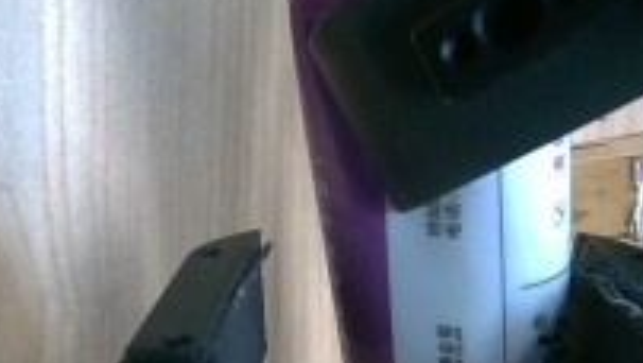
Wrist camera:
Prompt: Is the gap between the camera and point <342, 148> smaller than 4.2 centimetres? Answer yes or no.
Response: No.

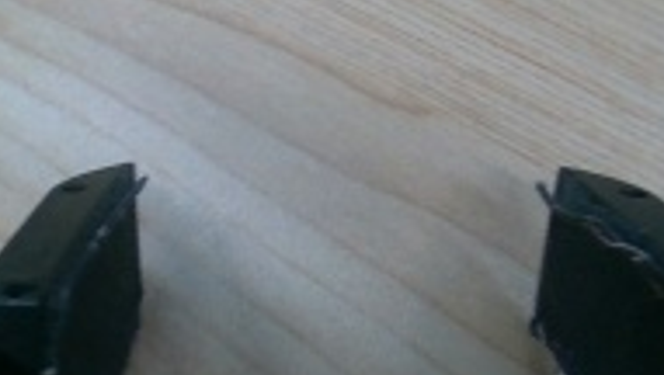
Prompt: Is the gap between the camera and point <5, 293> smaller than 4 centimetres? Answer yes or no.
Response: No.

